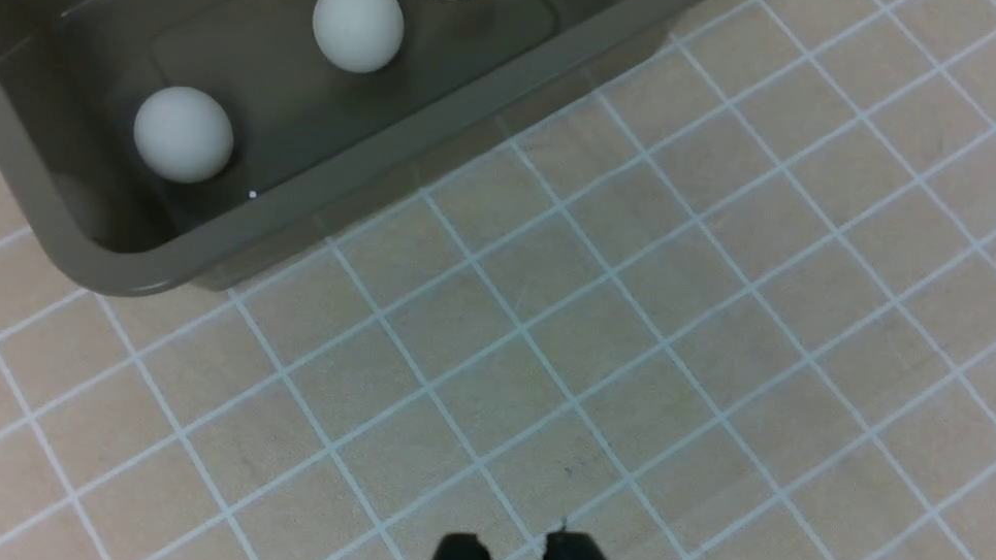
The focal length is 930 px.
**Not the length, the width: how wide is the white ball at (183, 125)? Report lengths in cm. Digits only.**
4.0

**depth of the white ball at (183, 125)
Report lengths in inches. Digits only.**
15.3

